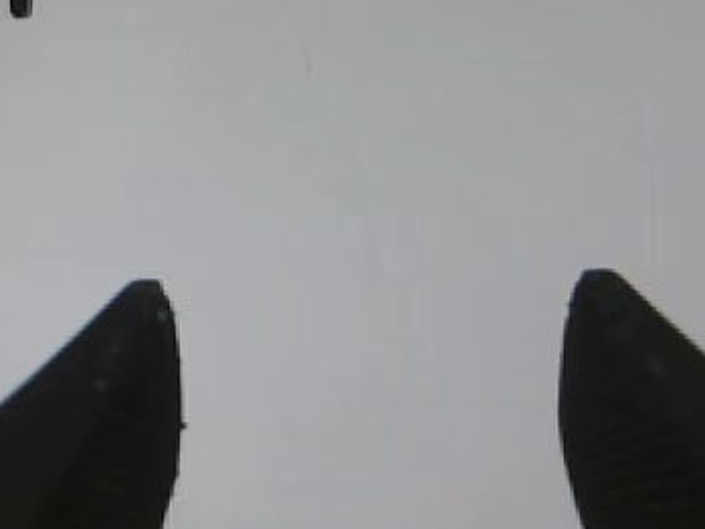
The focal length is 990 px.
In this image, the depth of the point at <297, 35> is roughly 43.9 cm.
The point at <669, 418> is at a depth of 8.8 cm.
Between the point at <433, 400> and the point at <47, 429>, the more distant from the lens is the point at <433, 400>.
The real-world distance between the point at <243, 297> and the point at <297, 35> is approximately 13.4 cm.
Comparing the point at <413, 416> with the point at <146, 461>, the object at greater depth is the point at <413, 416>.
